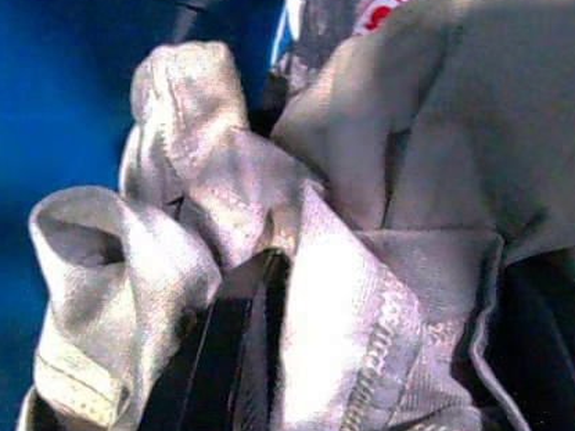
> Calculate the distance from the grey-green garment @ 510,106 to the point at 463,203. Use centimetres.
1.9 centimeters.
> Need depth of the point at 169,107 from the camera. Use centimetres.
13.7 centimeters.
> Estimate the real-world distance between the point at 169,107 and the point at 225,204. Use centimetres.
4.1 centimeters.
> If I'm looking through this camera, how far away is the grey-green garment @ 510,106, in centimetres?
8.9 centimeters.
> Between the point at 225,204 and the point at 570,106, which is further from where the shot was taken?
The point at 225,204.
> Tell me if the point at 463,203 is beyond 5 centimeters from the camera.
Yes.
